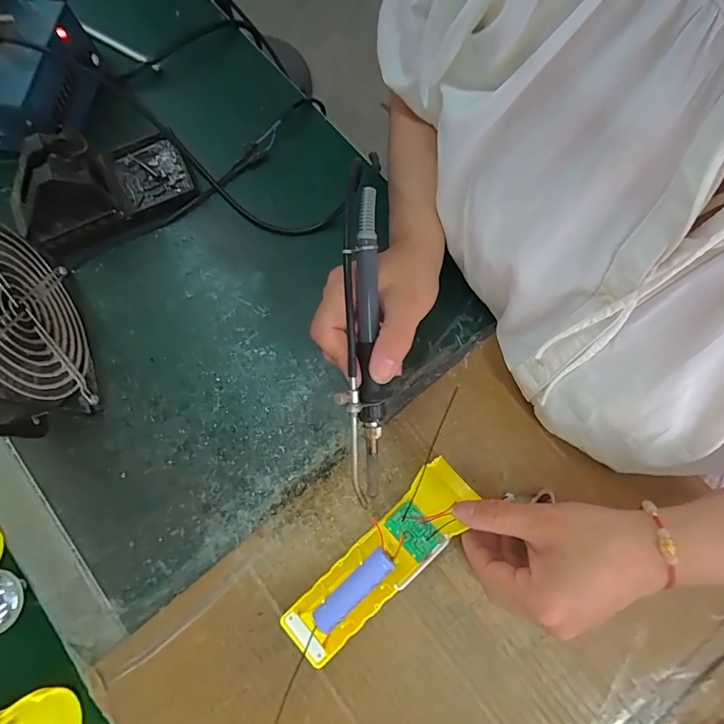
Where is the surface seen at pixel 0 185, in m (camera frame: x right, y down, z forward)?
(-0.308, -0.151, 0.375)

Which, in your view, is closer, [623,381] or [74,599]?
[623,381]

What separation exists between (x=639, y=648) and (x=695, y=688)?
3.5 cm

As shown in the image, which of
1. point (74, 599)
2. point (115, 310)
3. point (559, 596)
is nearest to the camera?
point (559, 596)

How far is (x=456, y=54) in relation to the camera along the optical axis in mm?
231

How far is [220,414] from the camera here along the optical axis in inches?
14.14

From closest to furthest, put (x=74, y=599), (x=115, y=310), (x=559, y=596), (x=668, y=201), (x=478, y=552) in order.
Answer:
(x=668, y=201)
(x=559, y=596)
(x=478, y=552)
(x=74, y=599)
(x=115, y=310)

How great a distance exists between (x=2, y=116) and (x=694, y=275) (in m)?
0.45

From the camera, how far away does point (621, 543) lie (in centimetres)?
24.4

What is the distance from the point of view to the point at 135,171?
1.231ft

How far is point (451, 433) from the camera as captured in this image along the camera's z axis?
0.34 meters

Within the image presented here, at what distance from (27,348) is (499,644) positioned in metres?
0.38

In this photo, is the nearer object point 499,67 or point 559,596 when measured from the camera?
point 499,67

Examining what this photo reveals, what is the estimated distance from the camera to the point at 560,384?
0.930 feet

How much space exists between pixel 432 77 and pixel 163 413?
308 mm

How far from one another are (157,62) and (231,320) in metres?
0.24

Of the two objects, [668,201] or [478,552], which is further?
[478,552]

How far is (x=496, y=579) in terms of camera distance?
0.880 ft

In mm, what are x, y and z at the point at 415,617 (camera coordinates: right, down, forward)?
(39, 184, 316)

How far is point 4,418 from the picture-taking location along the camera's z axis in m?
0.29

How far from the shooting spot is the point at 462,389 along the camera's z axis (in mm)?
351

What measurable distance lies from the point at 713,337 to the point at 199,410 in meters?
0.34

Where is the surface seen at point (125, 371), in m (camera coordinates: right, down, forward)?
(-0.195, 0.008, 0.362)
